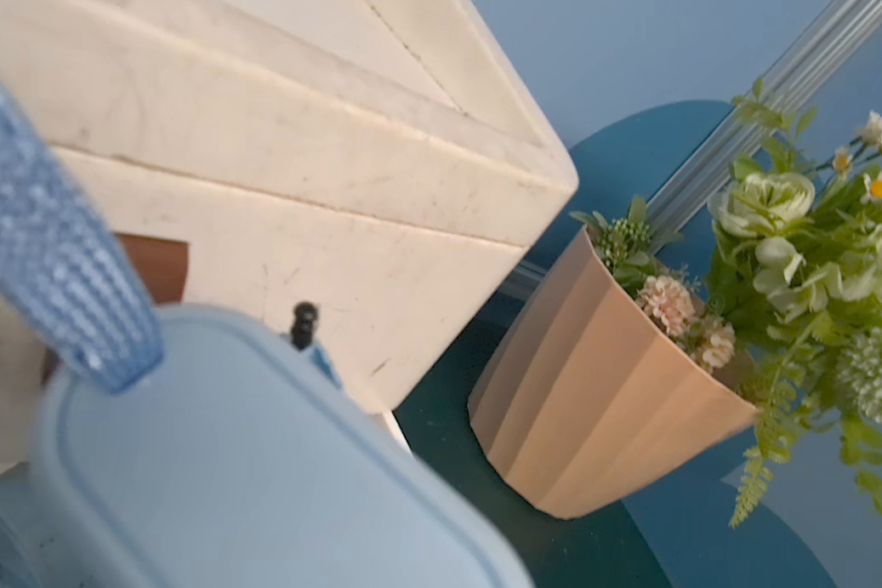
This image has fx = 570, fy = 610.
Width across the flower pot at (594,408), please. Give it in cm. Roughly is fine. 16 centimeters.
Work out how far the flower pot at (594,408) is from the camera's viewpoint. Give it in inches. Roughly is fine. 16 inches.
